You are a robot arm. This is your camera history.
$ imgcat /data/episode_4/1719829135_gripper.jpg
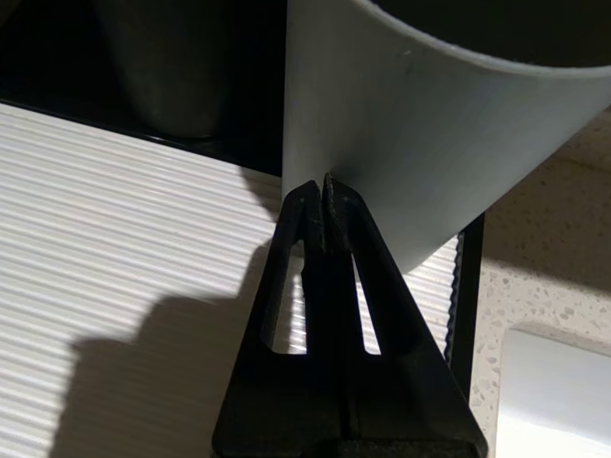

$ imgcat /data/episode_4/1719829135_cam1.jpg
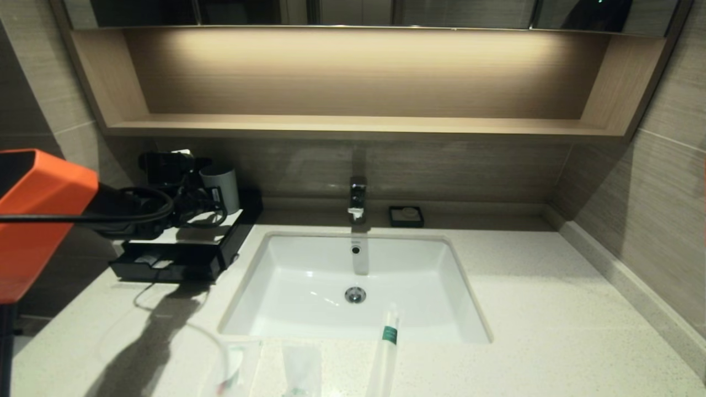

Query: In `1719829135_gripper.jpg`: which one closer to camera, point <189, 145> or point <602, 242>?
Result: Point <189, 145>
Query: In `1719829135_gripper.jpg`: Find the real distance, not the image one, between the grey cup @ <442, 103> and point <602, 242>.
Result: 22.8 centimeters
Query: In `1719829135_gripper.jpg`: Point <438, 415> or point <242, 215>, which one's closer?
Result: Point <438, 415>
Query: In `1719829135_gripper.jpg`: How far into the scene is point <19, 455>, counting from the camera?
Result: 13.7 centimeters
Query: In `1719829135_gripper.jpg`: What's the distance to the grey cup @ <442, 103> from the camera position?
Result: 9.1 centimeters
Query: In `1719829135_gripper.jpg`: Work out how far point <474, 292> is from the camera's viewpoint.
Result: 18.0 centimeters
